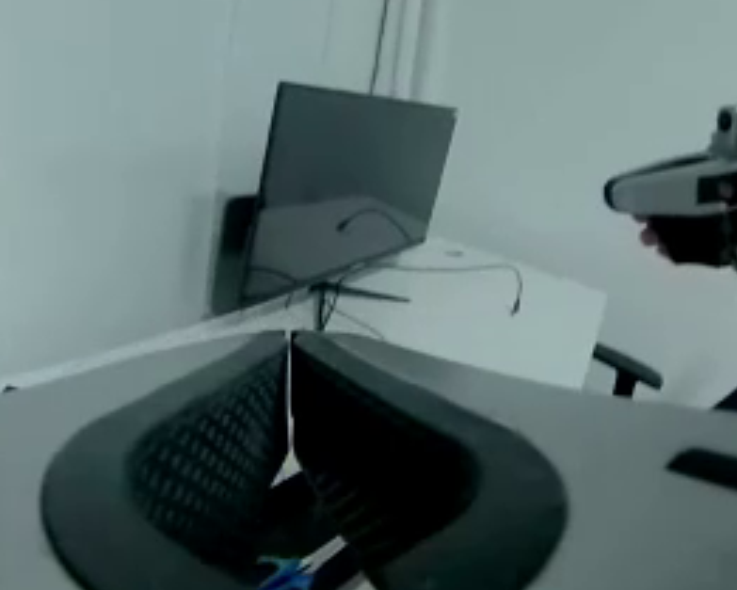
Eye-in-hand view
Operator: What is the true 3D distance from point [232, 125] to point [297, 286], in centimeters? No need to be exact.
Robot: Measured in 3D, the distance from point [232, 125] to point [297, 286] is 34 centimeters.
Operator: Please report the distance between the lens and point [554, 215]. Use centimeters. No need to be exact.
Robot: The camera is separated from point [554, 215] by 136 centimeters.
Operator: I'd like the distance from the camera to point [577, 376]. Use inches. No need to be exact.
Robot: Point [577, 376] lies at roughly 35 inches from the camera.
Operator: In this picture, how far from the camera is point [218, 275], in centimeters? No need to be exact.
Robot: The distance from the camera to point [218, 275] is 75 centimeters.
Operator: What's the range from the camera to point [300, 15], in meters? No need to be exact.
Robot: Point [300, 15] is at a depth of 0.78 meters.
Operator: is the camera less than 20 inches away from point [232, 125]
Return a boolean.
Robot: false
